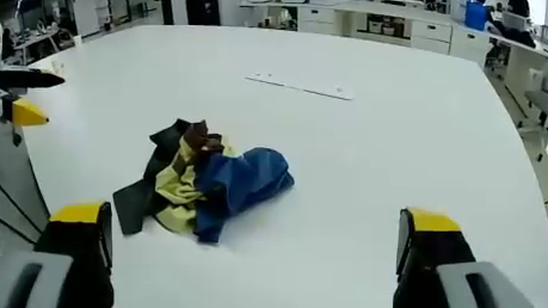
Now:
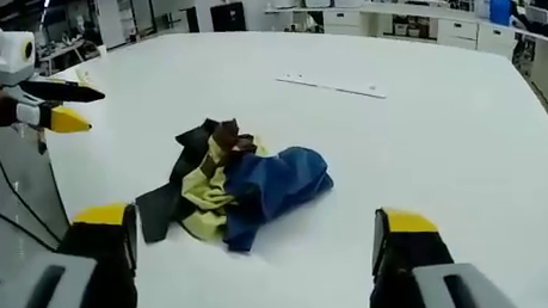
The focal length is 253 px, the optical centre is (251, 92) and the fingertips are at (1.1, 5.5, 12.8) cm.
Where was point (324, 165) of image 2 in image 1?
[285, 165]
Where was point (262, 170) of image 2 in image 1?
[227, 170]
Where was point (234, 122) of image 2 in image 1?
[204, 123]
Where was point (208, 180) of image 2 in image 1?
[179, 177]
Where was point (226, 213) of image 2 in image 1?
[195, 207]
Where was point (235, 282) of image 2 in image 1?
[206, 272]
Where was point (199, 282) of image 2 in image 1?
[174, 271]
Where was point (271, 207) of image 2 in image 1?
[235, 203]
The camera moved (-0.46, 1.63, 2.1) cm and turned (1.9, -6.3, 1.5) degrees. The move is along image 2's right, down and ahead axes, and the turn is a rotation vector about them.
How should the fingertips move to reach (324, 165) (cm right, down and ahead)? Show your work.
In image 1: (285, 165)
Lens distortion: too large to triangulate
Estimated depth ≈ 28.7 cm
Right of the camera ≈ 8.8 cm
Down from the camera ≈ 8.7 cm
From the fingertips = (right, down, depth) - fingertips = (8.8, 8.7, 28.7) - (1.1, 5.5, 12.8) = (7.7, 3.2, 15.9) cm
Between the fingers? no
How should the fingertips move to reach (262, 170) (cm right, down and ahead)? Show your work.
In image 1: (227, 170)
Lens distortion: small
Without the rotation = (227, 170) rotated by (-1.9, 6.3, -1.5) degrees = (257, 179)
Parallax in y = 179 - 170 = 9 px, too small to triangulate
Estimated depth ≈ 24.6 cm
Right of the camera ≈ 1.1 cm
Down from the camera ≈ 7.8 cm
From the fingertips = (right, down, depth) - fingertips = (1.1, 7.8, 24.6) - (1.1, 5.5, 12.8) = (0.0, 2.3, 11.8) cm
Between the fingers? no
